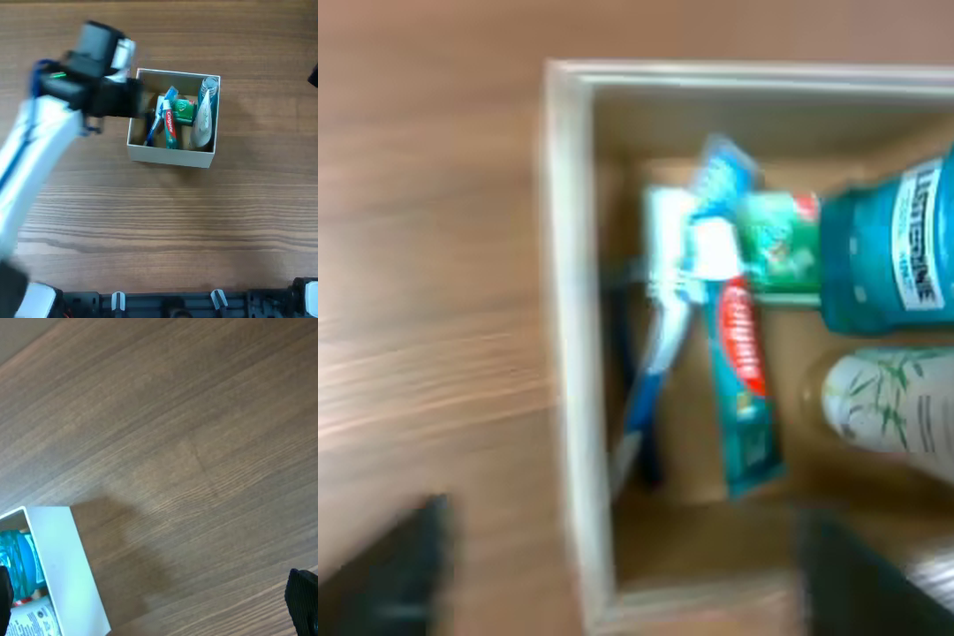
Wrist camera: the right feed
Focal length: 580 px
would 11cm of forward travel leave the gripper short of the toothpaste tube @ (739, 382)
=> yes
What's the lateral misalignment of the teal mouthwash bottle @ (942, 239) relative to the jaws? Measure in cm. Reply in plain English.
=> 12.2cm right, approximately.
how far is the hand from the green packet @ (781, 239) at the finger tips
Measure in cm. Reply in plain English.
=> roughly 22.5cm
